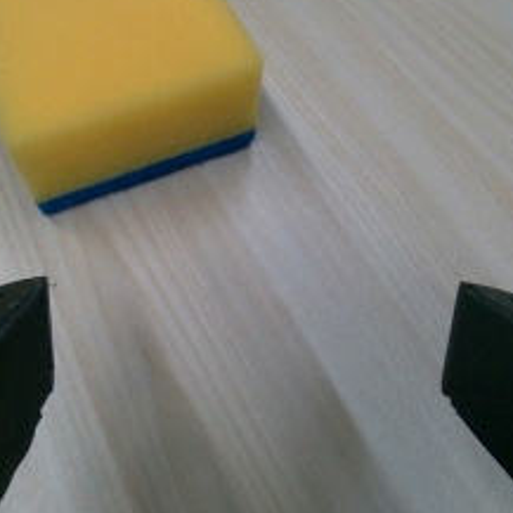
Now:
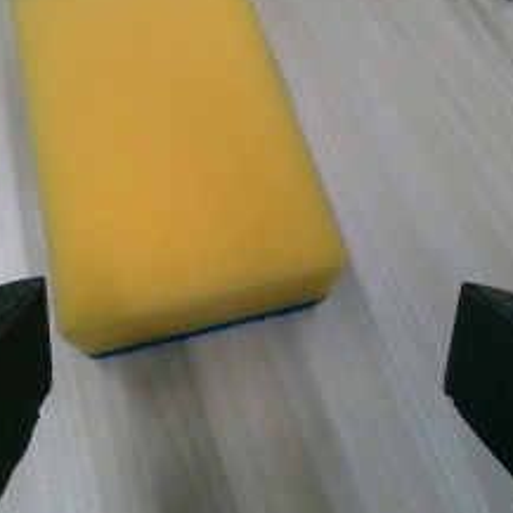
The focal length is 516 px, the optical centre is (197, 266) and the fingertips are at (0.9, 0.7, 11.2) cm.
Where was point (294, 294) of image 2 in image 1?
[224, 119]
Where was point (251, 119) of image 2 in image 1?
out of view
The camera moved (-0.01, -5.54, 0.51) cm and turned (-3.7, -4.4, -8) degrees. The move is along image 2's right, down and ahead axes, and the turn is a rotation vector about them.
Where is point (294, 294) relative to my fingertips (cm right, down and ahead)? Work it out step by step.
Same point in image 1: (224, 119)
Lens distortion: small
Corrected for the turn = (224, 119) rotated by (3.7, 4.4, 8) degrees = (288, 89)
Parallax in y = 89 − 294 = -205 px
Pixels from centre = 89 − 266 = -177 px
Depth = (focal length × move down − pixels from centre × move ahead) / parallax = (516 × (-5.54) − (-177) × 0.51) / (-205) = (-2858.64 − (-90.27)) / (-205) = -2768.37 / (-205) = 13.5 cm
Right of the camera = (x − centre x) × depth / focal length = (294 − 197) × 13.5 / 516 = 2.5 cm
Down from the camera = (y − centre y) × depth / focal length = (294 − 266) × 13.5 / 516 = 0.7 cm
Offset = (right, down, depth) − fingertips = (2.5, 0.7, 13.5) − (0.9, 0.7, 11.2) = (1.6, 0.0, 2.3) cm
Between the fingers? no
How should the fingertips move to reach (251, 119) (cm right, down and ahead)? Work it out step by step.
Same point in image 1: out of view, so can't triangulate
Depth ≈ 13.3 cm
Right of the camera = (x − centre x) × depth / focal length = (251 − 197) × 13.3 / 516 = 1.4 cm
Down from the camera = (y − centre y) × depth / focal length = (119 − 266) × 13.3 / 516 = -3.8 cm
Offset = (right, down, depth) − fingertips = (1.4, -3.8, 13.3) − (0.9, 0.7, 11.2) = (0.5, -4.5, 2.1) cm
Between the fingers? no
